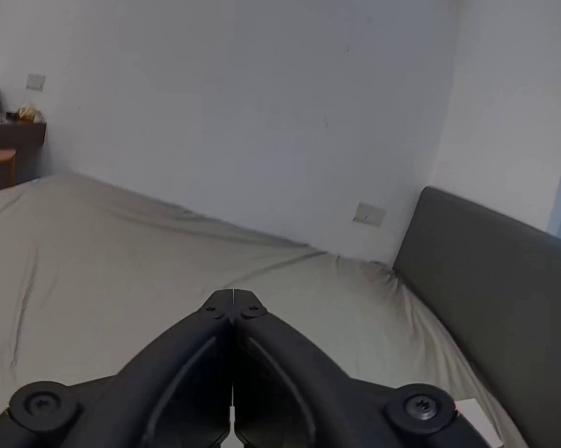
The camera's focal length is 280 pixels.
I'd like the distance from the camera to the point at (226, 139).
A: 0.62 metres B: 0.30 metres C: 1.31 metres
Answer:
C: 1.31 metres
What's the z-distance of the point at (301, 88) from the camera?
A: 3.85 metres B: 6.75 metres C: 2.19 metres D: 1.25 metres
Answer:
D: 1.25 metres
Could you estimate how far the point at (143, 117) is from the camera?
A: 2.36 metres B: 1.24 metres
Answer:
B: 1.24 metres
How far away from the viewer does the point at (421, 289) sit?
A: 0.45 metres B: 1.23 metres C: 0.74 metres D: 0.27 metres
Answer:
B: 1.23 metres
